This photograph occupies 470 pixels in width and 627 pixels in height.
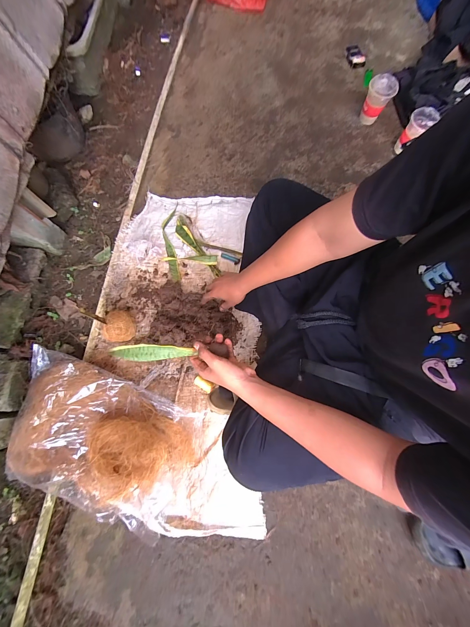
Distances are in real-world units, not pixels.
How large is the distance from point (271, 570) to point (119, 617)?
0.356 metres

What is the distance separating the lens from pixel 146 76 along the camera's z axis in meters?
0.936

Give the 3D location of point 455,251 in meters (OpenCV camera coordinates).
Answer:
(0.213, -0.060, 0.241)

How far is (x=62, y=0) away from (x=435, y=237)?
932 millimetres

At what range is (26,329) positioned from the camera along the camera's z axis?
27.29 inches

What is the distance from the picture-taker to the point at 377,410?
42.1 cm

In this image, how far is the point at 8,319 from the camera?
0.664 meters

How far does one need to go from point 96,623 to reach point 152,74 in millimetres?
1651

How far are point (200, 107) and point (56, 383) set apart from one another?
106.0cm

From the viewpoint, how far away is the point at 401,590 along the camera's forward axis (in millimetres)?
560

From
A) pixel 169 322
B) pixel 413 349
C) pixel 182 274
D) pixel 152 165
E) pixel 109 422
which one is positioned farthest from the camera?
pixel 152 165

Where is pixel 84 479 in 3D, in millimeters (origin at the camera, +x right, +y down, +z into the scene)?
(-323, 356, 533)

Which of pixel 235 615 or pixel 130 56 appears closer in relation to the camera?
pixel 235 615

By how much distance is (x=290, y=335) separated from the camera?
0.558 meters

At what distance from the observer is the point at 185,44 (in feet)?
3.408

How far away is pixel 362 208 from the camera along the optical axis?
1.041ft

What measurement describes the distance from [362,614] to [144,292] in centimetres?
94.1

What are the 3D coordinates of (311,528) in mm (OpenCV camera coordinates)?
(184, 517, 597)

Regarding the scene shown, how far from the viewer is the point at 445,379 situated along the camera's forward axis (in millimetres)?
254

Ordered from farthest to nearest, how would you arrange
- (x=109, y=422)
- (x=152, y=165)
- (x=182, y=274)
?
(x=152, y=165) → (x=182, y=274) → (x=109, y=422)

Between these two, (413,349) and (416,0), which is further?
(416,0)

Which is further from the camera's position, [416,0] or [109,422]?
[416,0]

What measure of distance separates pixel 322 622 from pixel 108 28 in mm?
1811
